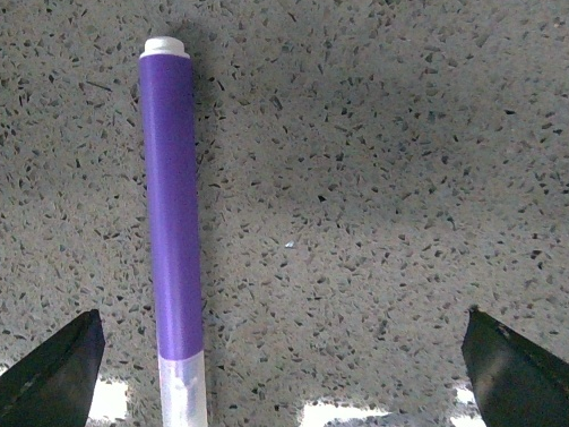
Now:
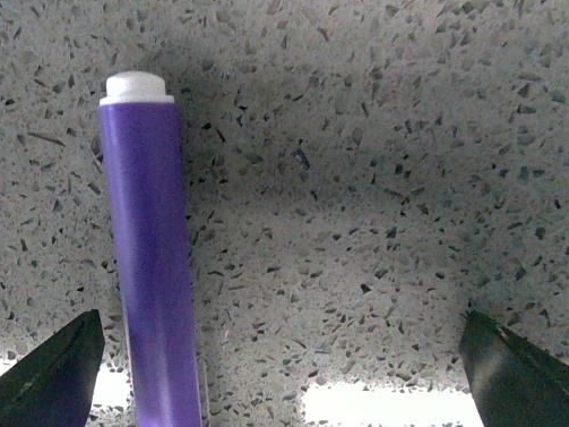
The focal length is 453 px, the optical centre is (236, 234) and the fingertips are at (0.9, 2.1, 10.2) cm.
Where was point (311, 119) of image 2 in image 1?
[283, 75]
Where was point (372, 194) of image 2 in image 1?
[326, 129]
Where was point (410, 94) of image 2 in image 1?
[351, 59]
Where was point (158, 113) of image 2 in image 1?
[180, 62]
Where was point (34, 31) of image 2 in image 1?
[95, 11]
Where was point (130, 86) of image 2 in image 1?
[161, 43]
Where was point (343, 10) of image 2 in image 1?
[305, 1]
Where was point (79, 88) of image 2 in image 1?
[124, 51]
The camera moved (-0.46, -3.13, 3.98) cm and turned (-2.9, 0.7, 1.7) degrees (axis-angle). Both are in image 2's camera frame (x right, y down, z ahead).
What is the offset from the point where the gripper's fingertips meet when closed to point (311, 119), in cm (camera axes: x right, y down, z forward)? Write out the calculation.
In image 1: (283, 75)
Lens distortion: small
Corrected for the turn = (283, 75) rotated by (2.9, -0.7, -1.7) degrees = (273, 48)
Parallax in y = 48 − 119 = -71 px
Pixels from centre = 48 − 234 = -186 px
Depth = (focal length × move down − pixels from centre × move ahead) ÷ parallax = (453 × (-3.13) − (-186) × 3.98) ÷ (-71) = (-1417.89 − (-740.28)) ÷ (-71) = -677.61 ÷ (-71) = 9.5 cm
Right of the camera = (x − centre x) × depth ÷ focal length = (311 − 236) × 9.5 ÷ 453 = 1.6 cm
Down from the camera = (y − centre y) × depth ÷ focal length = (119 − 234) × 9.5 ÷ 453 = -2.4 cm
Offset = (right, down, depth) − fingertips = (1.6, -2.4, 9.5) − (0.9, 2.1, 10.2) = (0.7, -4.5, -0.7) cm
Would the fingertips close on that exact spot? no
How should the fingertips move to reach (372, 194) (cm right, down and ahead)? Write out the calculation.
In image 1: (326, 129)
Lens distortion: small
Corrected for the turn = (326, 129) rotated by (2.9, -0.7, -1.7) degrees = (318, 102)
Parallax in y = 102 − 194 = -92 px
Pixels from centre = 102 − 234 = -132 px
Depth = (focal length × move down − pixels from centre × move ahead) ÷ parallax = (453 × (-3.13) − (-132) × 3.98) ÷ (-92) = (-1417.89 − (-525.36)) ÷ (-92) = -892.53 ÷ (-92) = 9.7 cm
Right of the camera = (x − centre x) × depth ÷ focal length = (372 − 236) × 9.7 ÷ 453 = 2.9 cm
Down from the camera = (y − centre y) × depth ÷ focal length = (194 − 234) × 9.7 ÷ 453 = -0.9 cm
Offset = (right, down, depth) − fingertips = (2.9, -0.9, 9.7) − (0.9, 2.1, 10.2) = (2.0, -3.0, -0.5) cm
Would the fingertips close on that exact spot? no
